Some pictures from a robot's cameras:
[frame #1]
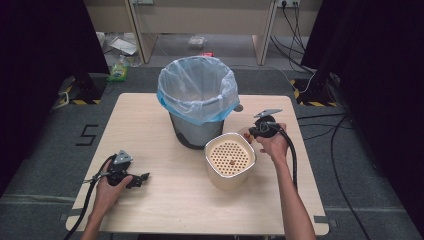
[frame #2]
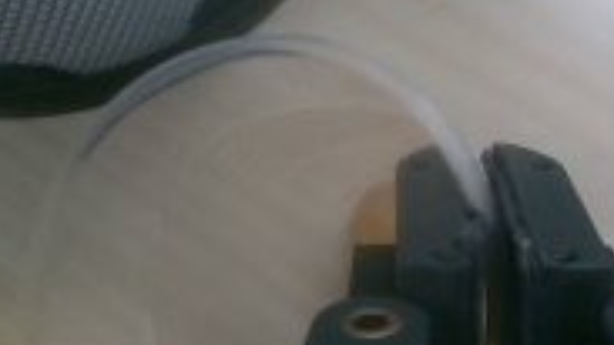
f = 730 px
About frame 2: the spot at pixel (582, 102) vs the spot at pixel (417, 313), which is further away the spot at pixel (582, 102)
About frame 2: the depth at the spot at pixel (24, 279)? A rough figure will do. 0.20 m
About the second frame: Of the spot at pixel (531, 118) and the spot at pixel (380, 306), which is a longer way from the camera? the spot at pixel (531, 118)
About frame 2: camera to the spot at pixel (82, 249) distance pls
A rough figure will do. 0.20 m
